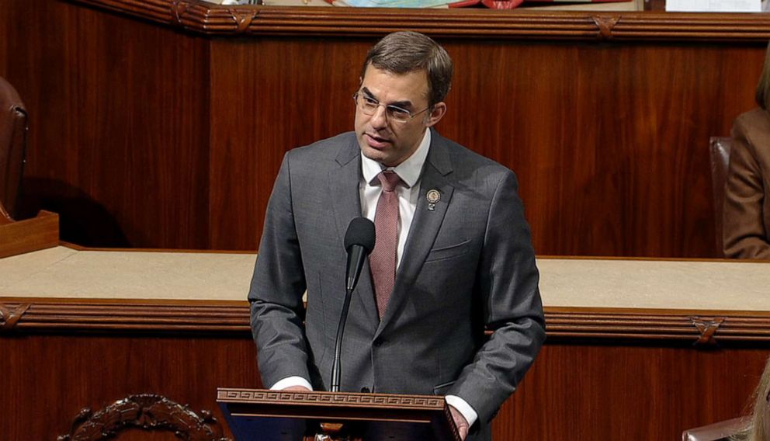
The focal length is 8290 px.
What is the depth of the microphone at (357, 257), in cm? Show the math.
Edge pixels: (354, 218), (354, 290)
Physical size across the view ≈ 14.0 cm
Apparent size = 290 − 218 = 72 px
Depth = focal length × physical size / apparent size = 8290 × 14.0 / 72 = 1611.9 cm
